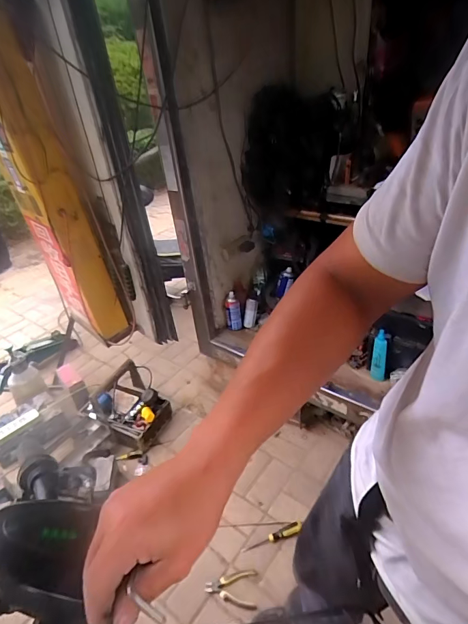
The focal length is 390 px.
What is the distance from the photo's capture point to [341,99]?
1215 millimetres

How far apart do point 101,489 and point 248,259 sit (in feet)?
3.251

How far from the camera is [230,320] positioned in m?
1.593

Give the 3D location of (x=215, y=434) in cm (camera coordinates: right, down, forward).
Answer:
(-1.4, 9.5, 30.1)

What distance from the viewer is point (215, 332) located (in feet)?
5.208

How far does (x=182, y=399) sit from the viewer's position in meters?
1.728

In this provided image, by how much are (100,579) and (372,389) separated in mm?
1180

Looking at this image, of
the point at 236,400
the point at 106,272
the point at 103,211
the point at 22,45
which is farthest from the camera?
the point at 106,272

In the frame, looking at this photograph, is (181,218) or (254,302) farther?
(254,302)

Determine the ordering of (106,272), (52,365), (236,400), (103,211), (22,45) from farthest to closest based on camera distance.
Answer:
(52,365)
(106,272)
(103,211)
(22,45)
(236,400)

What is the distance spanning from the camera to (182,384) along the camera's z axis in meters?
1.808

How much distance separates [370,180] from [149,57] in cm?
78.2

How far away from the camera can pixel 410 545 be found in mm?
332

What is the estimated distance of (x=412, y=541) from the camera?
329 millimetres

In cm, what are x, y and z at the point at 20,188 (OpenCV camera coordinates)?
(-71.4, -41.3, 129.6)

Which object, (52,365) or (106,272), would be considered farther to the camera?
(52,365)

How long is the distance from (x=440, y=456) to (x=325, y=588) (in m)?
0.542

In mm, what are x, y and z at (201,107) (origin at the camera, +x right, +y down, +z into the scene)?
(-95, -600, 1137)

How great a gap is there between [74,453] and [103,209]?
2.855ft

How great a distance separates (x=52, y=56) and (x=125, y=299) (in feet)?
2.606

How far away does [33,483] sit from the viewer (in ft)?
1.531

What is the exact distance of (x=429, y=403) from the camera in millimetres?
291

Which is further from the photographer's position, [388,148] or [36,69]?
[388,148]
